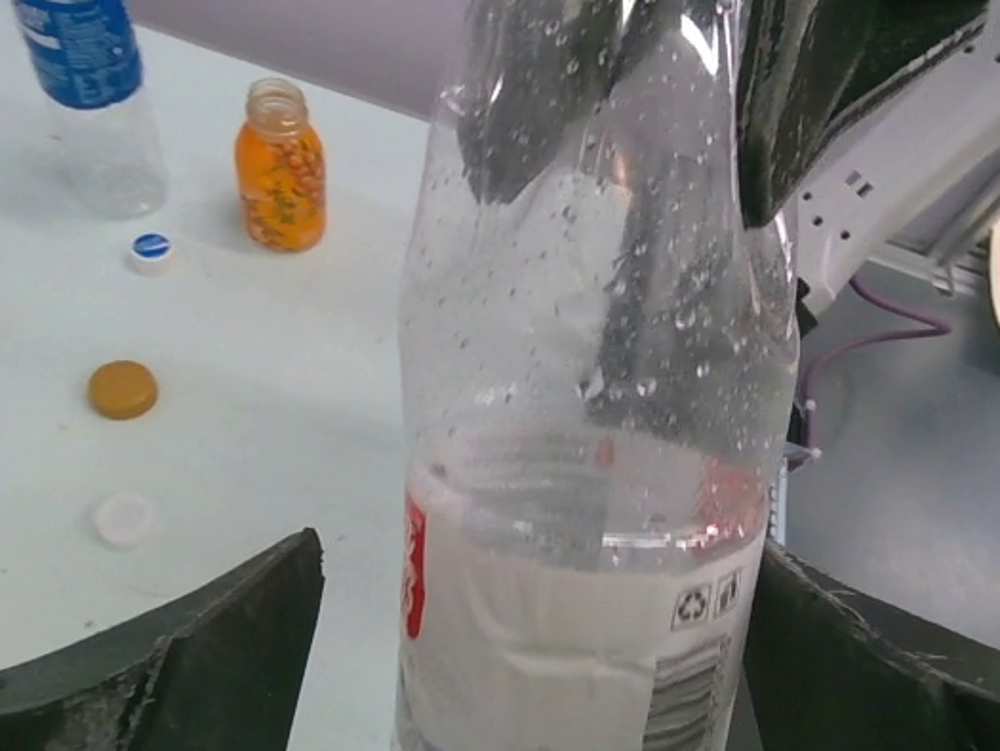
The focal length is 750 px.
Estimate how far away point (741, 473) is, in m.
0.104
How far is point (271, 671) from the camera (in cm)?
12.1
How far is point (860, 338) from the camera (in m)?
0.679
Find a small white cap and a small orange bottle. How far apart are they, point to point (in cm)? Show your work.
Small white cap: at (126, 517), depth ≈ 44.0 cm
Small orange bottle: at (279, 155), depth ≈ 50.9 cm
Difference in the image plane ≈ 25.3 cm
Depth difference = 50.9 − 44.0 = 6.9 cm
Total distance = √(difference in the image plane² + depth difference²) = √(25.3² + 6.9²) = 26.2 cm
